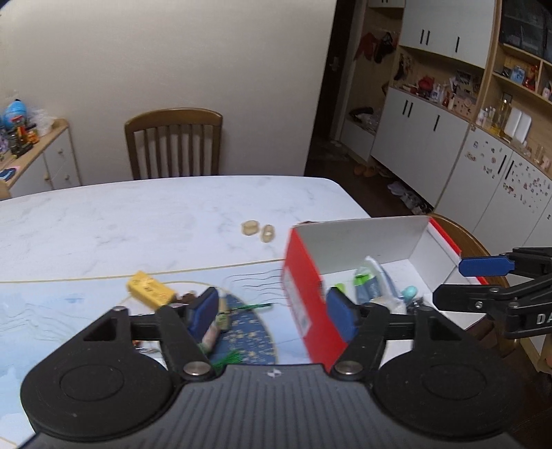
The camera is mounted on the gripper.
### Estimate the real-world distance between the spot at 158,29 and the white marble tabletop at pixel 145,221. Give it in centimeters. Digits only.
94.6

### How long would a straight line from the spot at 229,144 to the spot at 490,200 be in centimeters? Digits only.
178.7

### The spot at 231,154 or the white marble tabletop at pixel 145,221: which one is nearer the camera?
white marble tabletop at pixel 145,221

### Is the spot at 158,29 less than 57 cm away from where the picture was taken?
no

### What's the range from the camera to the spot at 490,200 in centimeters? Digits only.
134.8

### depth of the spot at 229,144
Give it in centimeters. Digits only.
127.9

